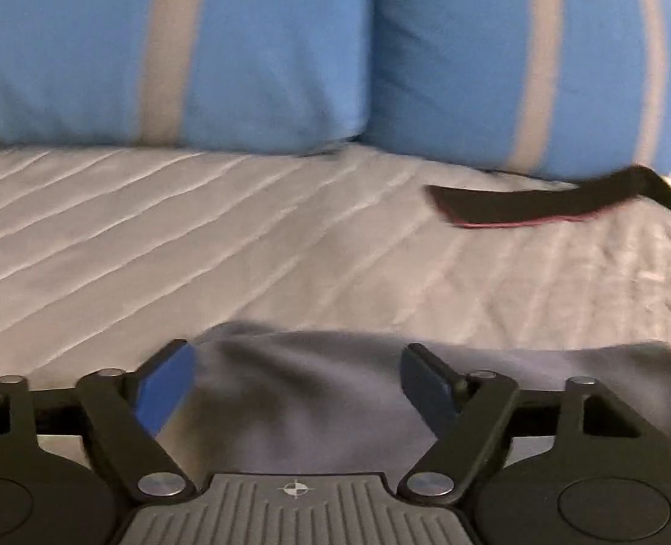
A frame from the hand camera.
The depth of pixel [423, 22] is 16 inches.
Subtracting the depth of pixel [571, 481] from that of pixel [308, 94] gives 13 inches.
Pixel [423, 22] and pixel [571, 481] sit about 18 inches from each other.
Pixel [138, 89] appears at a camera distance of 14 inches.
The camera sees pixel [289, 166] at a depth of 16 inches.
